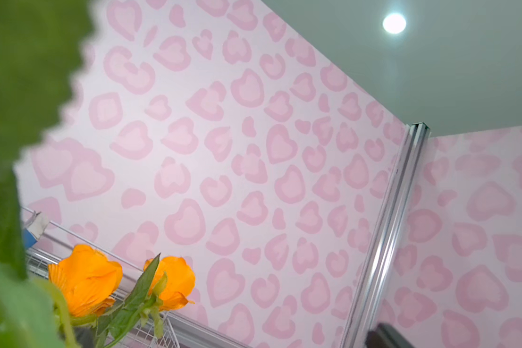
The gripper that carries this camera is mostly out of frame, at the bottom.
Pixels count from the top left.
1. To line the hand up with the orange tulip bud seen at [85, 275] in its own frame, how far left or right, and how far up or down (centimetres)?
To center the orange tulip bud seen at [85, 275] on the tool axis, the gripper moves 12.9 centimetres to the left and 12.7 centimetres down.
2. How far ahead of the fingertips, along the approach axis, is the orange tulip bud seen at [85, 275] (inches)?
The orange tulip bud seen at [85, 275] is 6.0 inches ahead.
